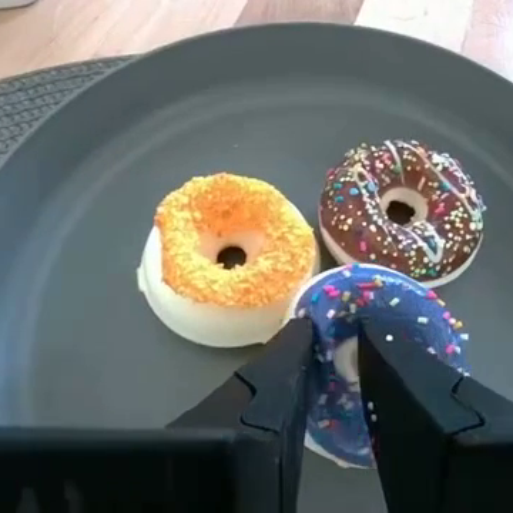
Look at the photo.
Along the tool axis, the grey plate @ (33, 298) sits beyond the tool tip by one inch.
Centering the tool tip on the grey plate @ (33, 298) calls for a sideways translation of three inches left.
